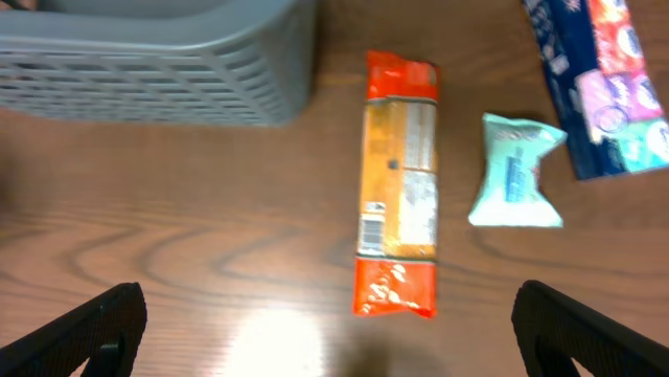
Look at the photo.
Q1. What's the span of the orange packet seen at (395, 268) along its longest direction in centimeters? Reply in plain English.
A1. The span of the orange packet seen at (395, 268) along its longest direction is 29 cm.

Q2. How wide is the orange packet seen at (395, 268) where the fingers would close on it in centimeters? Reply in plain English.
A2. The true width of the orange packet seen at (395, 268) is 8 cm.

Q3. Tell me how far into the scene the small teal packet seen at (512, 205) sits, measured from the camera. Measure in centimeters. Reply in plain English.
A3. The camera depth at the small teal packet seen at (512, 205) is 36 cm.

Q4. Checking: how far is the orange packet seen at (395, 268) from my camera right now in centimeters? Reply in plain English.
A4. The camera is separated from the orange packet seen at (395, 268) by 37 cm.

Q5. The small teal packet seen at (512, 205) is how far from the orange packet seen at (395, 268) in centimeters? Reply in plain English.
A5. The distance of the orange packet seen at (395, 268) from the small teal packet seen at (512, 205) is about 14 cm.

